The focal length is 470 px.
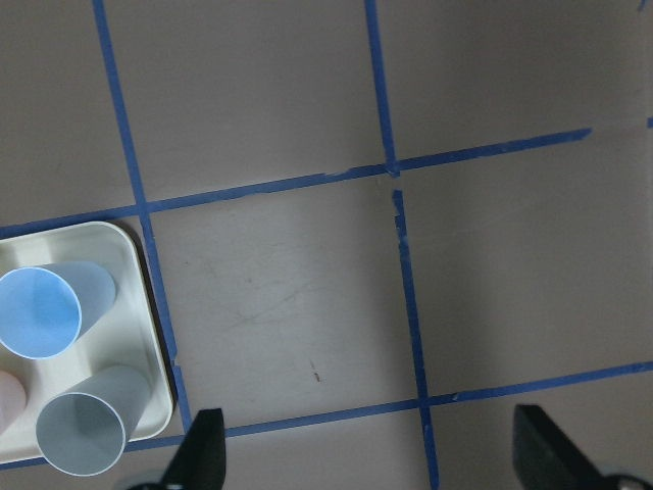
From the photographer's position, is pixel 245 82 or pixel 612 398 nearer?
pixel 245 82

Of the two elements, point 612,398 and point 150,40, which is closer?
point 150,40

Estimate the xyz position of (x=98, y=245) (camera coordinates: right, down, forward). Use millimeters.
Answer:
(-222, -1, 455)

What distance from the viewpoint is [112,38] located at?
1.401ft

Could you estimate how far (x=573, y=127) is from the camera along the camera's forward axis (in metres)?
0.437

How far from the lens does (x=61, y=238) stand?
17.90 inches

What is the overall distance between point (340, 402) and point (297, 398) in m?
0.044

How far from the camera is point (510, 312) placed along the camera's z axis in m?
0.466

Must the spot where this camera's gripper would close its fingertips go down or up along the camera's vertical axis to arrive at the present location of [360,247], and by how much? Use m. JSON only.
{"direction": "up", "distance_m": 0.057}

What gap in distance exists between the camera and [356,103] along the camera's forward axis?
43.5 cm

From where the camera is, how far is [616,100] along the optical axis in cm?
43.3

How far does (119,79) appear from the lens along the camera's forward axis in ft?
1.419

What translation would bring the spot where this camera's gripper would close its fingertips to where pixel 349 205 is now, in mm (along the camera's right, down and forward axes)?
(7, -97, 290)

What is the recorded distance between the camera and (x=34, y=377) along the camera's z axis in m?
0.477

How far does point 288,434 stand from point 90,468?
18.3cm

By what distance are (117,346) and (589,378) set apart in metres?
0.474

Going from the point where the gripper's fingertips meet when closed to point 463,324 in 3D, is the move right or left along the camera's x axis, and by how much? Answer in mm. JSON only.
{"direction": "right", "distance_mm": 121}

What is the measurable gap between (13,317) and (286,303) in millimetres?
238

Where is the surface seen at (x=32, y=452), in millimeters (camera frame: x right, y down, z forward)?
(-307, 213, 487)

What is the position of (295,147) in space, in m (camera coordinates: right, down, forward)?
(-0.032, -0.093, 0.442)

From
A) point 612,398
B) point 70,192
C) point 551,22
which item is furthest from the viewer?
point 612,398

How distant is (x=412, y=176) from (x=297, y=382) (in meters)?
0.234

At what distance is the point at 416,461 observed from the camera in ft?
1.612

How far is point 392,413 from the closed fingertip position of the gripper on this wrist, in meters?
0.346

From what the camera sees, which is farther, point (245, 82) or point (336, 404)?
point (336, 404)

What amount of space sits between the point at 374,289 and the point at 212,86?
244 millimetres

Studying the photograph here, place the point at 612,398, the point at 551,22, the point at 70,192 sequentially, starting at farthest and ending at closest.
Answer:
1. the point at 612,398
2. the point at 70,192
3. the point at 551,22
